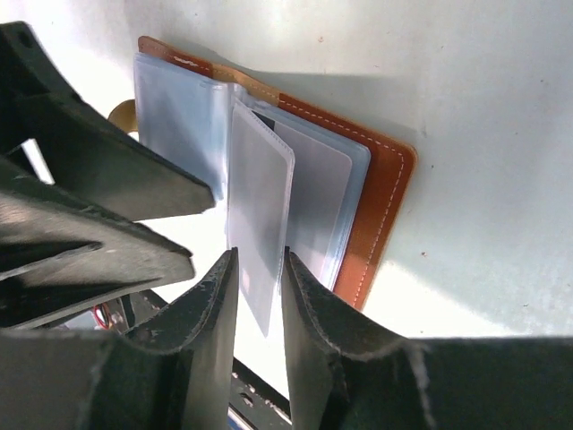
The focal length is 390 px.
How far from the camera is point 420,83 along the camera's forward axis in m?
0.117

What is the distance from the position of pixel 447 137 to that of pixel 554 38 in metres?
0.034

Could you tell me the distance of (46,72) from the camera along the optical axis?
16.7cm

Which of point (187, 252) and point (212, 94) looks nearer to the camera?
point (187, 252)

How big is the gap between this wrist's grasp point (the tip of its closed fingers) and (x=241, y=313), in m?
0.103

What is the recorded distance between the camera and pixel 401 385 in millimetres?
34

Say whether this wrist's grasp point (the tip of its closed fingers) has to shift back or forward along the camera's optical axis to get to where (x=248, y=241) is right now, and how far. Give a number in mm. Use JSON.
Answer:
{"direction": "forward", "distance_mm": 20}

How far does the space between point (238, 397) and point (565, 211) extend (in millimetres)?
249

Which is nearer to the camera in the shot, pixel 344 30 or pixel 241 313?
pixel 344 30

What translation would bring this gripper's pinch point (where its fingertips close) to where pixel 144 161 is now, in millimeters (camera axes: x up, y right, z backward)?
(42, -57, -31)

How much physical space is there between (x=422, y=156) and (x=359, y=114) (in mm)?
26

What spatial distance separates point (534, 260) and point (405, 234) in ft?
0.127

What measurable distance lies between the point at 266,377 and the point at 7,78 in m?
0.215

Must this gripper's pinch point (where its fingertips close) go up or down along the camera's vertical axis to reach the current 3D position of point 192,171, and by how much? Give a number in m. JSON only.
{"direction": "up", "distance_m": 0.039}

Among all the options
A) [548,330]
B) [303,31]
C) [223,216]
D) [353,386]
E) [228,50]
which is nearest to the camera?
[353,386]

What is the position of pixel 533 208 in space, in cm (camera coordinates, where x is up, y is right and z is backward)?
(0.2, 6.7, -10.8)

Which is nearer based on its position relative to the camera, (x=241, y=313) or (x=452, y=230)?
(x=452, y=230)

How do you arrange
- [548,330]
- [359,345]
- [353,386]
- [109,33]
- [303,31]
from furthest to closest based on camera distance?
[109,33] > [303,31] > [548,330] > [359,345] > [353,386]

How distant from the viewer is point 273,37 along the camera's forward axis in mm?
148

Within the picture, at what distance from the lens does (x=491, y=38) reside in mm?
101

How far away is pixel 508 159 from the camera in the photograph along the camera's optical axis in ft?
0.355

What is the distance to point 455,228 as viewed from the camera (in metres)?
0.125

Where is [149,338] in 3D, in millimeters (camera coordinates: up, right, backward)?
(-22, -25, -68)

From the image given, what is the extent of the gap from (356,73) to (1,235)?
13.7cm

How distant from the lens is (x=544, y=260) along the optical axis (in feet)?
0.364

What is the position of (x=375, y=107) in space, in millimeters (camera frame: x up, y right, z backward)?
(36, 29, -130)

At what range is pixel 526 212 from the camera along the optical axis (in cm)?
11.0
